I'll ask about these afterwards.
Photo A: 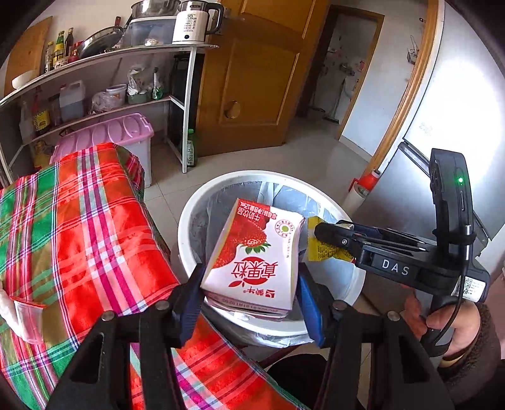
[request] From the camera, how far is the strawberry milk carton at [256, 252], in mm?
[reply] around 109mm
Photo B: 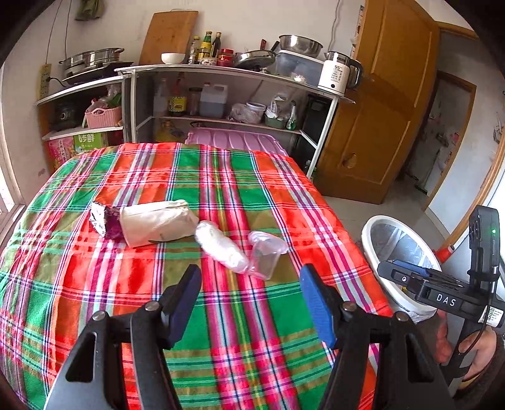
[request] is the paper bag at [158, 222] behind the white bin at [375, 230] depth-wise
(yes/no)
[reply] no
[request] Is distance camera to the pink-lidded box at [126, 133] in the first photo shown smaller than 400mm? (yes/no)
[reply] no
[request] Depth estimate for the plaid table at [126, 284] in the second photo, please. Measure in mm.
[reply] around 161mm
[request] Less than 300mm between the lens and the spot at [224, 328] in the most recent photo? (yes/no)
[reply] yes
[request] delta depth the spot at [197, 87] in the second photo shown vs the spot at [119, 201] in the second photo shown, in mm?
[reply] around 719mm
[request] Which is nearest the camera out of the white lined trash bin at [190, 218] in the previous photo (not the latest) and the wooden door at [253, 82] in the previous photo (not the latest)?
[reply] the white lined trash bin
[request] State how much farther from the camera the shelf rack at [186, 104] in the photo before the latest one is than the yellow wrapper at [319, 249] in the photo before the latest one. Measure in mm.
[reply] around 593mm
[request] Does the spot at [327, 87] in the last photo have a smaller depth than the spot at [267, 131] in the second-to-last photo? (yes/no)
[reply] yes
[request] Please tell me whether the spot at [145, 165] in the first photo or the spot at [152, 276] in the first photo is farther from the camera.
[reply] the spot at [145, 165] in the first photo
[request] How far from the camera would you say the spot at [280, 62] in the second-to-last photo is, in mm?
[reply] around 949mm
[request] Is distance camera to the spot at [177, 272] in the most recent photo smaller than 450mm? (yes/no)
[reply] yes
